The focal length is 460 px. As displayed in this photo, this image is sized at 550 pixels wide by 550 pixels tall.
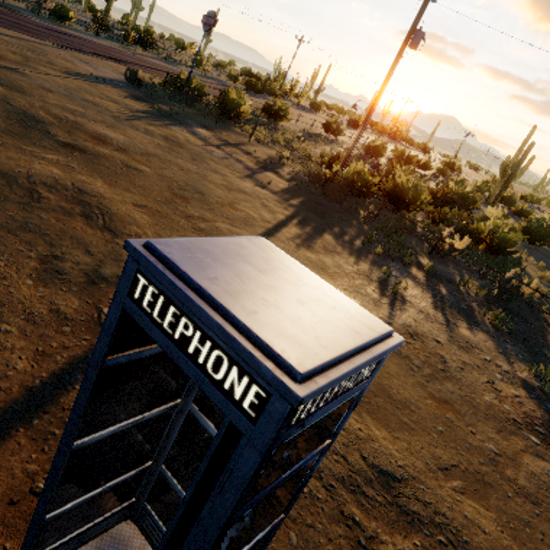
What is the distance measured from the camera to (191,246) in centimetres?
217

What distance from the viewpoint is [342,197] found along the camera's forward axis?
17960 millimetres

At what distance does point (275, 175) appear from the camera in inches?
705

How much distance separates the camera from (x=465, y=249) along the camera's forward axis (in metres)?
20.2

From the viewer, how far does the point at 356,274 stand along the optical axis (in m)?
11.9

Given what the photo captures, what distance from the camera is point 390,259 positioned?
14.5 meters

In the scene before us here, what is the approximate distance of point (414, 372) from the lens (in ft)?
28.4

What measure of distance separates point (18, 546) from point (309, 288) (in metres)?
2.89

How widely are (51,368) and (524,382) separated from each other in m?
9.58

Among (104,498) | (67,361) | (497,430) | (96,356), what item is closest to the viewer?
(96,356)

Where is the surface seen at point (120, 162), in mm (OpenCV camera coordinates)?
(-3918, -2863, 11267)

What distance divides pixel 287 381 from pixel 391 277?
38.3 ft

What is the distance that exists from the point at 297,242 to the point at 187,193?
10.1 ft

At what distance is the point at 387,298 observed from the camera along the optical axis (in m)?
11.2

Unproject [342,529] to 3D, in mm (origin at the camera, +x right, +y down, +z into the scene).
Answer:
(643, 2488, 4873)

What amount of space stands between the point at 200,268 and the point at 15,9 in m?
37.5

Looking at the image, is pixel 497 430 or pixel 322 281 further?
pixel 497 430

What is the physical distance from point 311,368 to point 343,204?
1728cm

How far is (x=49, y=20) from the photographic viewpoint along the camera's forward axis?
31694 mm

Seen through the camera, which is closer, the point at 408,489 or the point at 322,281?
the point at 322,281

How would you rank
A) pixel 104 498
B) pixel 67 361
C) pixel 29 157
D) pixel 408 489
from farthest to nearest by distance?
pixel 29 157 > pixel 408 489 > pixel 67 361 > pixel 104 498

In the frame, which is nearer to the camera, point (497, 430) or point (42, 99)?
point (497, 430)

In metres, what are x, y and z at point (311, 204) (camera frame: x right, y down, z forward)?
(1.26, -2.52, 16.33)
